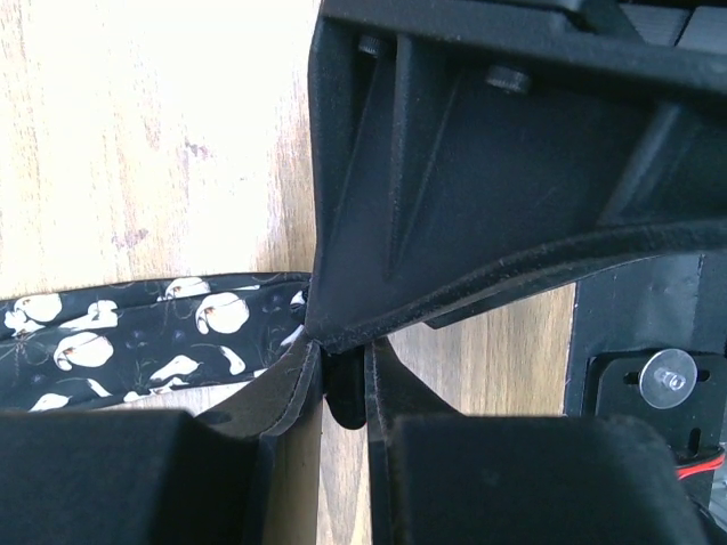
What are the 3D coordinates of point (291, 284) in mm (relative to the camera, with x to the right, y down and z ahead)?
(-29, 5, 181)

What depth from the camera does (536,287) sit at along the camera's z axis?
0.124m

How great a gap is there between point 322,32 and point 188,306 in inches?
4.95

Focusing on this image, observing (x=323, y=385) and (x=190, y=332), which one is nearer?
(x=323, y=385)

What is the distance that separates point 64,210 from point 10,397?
7.3 cm

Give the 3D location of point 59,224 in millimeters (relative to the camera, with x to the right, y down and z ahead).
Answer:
(-115, -18, 169)

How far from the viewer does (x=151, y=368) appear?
175mm

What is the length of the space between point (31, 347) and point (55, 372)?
0.013 meters

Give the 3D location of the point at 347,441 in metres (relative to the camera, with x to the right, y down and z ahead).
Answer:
(-0.007, 0.076, 0.199)

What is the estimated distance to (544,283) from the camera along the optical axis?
0.121 meters

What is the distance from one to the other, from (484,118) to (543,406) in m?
0.176

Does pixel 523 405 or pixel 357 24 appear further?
pixel 523 405

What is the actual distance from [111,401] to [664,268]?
24.9 centimetres

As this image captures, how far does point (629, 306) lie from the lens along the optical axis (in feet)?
0.683

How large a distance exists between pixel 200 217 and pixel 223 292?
3.1 cm

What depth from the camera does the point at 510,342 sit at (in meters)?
0.202

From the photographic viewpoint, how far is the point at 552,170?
66mm

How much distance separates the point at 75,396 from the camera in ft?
0.561

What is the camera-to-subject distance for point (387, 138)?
0.092 meters

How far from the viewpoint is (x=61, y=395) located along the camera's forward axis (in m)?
0.170

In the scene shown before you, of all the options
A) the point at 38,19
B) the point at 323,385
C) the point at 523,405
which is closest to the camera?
the point at 323,385

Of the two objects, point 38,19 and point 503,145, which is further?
point 38,19

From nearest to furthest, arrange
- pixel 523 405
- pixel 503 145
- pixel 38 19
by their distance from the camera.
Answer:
pixel 503 145 → pixel 38 19 → pixel 523 405
